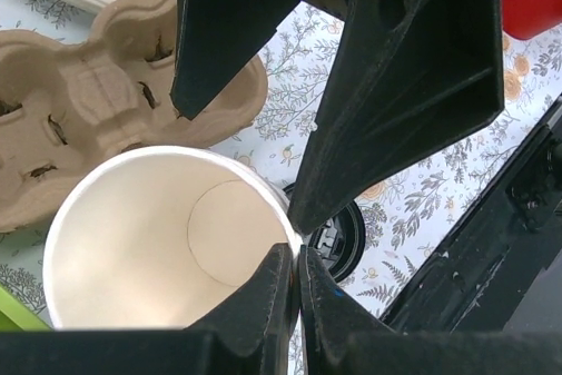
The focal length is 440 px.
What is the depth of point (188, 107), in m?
0.201
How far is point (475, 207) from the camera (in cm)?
49.7
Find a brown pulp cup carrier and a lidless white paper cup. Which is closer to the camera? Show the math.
Brown pulp cup carrier: pixel (75, 98), depth ≈ 25.9 cm
Lidless white paper cup: pixel (141, 243), depth ≈ 18.0 cm
Comparison: 18.0 < 25.9
Closer to the camera: lidless white paper cup
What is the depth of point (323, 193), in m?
0.143
